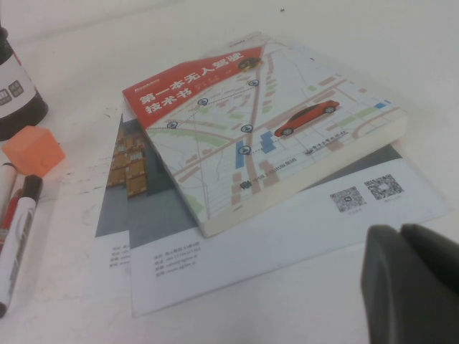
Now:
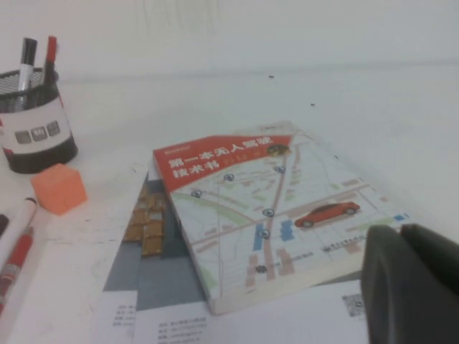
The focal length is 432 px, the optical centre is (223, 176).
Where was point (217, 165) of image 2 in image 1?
[189, 92]
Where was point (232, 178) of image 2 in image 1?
[206, 102]
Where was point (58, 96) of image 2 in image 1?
[13, 54]
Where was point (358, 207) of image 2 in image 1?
[337, 104]
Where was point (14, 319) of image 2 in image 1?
[14, 280]
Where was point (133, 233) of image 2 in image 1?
[116, 177]
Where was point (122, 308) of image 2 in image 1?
[117, 249]
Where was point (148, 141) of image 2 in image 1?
[118, 83]
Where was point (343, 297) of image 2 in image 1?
[331, 196]
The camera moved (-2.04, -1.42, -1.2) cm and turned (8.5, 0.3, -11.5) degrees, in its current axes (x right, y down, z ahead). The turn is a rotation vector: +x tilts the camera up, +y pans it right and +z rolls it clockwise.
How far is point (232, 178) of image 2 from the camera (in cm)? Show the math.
Same point in image 1: (206, 102)
Lens distortion: small
Without the rotation = (206, 102) rotated by (-8.5, -0.3, 11.5) degrees = (213, 164)
Parallax in x = 213 - 232 = -19 px
Pixels from centre = 213 - 223 = -10 px
Depth = (focal length * move right - pixels from centre * move ahead) / parallax = (432 * (-2.04) - (-10) * (-1.2)) / (-19) = (-881.28 - 12) / (-19) = -893.28 / (-19) = 47.0 cm
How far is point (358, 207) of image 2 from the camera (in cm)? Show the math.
Same point in image 1: (337, 104)
Lens distortion: small
Without the rotation = (337, 104) rotated by (-8.5, -0.3, 11.5) degrees = (339, 192)
Parallax in x = 339 - 358 = -19 px
Pixels from centre = 339 - 223 = 116 px
Depth = (focal length * move right - pixels from centre * move ahead) / parallax = (432 * (-2.04) - 116 * (-1.2)) / (-19) = (-881.28 - (-139.2)) / (-19) = -742.08 / (-19) = 39.1 cm
